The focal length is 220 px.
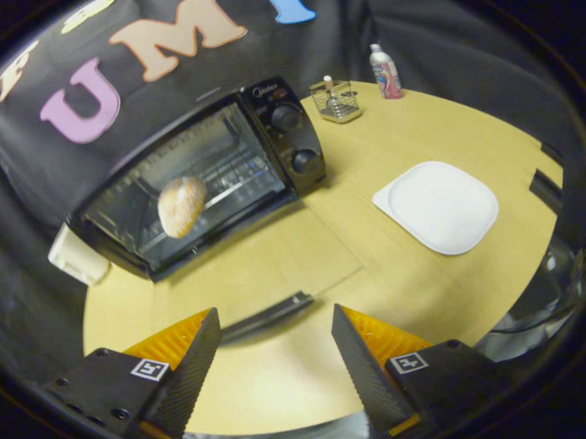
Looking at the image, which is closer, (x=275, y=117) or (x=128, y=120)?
(x=275, y=117)

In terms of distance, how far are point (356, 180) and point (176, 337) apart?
1.066 ft

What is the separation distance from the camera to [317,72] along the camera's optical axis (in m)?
0.634

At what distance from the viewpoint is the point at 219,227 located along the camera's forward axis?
30.9cm

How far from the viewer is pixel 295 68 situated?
1.961ft

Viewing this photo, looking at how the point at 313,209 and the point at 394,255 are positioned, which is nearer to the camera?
the point at 394,255

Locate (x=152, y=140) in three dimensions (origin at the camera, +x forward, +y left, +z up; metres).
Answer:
(0.189, 0.146, 0.097)

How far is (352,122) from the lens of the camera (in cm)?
47.0

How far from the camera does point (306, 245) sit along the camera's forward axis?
0.286m

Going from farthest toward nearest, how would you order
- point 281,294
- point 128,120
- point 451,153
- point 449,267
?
point 128,120 → point 451,153 → point 281,294 → point 449,267

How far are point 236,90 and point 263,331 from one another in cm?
30.5

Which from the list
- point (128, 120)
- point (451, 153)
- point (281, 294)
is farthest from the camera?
point (128, 120)

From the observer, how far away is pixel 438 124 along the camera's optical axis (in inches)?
14.47

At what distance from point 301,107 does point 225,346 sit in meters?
0.328

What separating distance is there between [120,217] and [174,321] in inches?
8.17

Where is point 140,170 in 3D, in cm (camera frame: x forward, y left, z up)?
(20.6, 17.0, 6.6)

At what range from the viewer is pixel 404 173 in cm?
30.7

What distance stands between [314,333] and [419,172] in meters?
0.288

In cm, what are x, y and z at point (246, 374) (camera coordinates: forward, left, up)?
(18.7, 4.7, -19.6)

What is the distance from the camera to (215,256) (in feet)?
1.076

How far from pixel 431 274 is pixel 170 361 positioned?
0.793 feet

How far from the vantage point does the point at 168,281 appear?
32.5cm

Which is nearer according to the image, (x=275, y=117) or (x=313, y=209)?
(x=275, y=117)
